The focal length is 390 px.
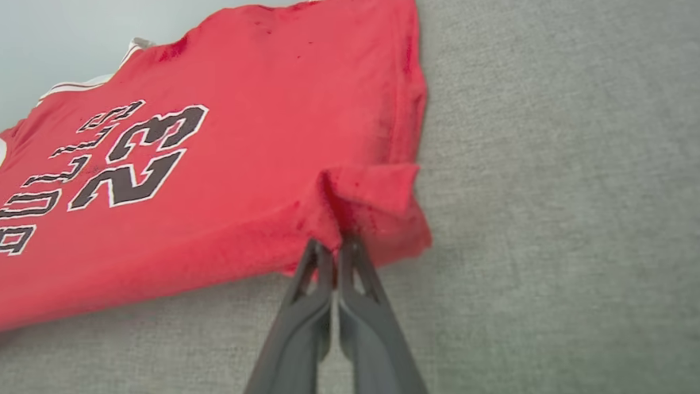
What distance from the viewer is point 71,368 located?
17.1cm

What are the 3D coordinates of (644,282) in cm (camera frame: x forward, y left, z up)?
(12.3, -9.4, -2.7)

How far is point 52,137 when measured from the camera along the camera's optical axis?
1.089ft

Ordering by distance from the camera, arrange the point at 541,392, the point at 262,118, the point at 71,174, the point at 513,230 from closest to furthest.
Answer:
the point at 541,392
the point at 513,230
the point at 262,118
the point at 71,174

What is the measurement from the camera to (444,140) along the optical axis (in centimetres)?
18.2

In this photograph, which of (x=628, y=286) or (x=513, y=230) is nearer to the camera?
(x=628, y=286)

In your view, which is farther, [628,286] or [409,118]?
[409,118]

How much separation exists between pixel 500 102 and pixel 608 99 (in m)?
0.043

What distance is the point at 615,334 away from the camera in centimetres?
11.8

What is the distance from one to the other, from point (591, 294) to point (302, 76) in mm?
194

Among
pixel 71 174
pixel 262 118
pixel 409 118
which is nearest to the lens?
pixel 409 118

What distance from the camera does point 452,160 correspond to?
0.570 ft

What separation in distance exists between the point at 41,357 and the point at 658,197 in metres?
0.280

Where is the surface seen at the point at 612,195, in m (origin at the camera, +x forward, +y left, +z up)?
(0.143, -0.095, 0.001)

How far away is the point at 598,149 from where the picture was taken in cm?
15.6

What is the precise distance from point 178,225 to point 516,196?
0.149m

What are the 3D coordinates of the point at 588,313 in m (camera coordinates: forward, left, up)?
(0.123, -0.076, -0.037)

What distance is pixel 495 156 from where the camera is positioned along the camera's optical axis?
16.9 cm

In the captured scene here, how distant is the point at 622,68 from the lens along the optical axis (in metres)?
0.177

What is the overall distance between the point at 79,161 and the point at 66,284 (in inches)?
5.83

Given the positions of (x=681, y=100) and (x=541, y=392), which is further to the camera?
(x=681, y=100)

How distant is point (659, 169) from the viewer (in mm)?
144

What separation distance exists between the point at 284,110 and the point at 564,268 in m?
0.162
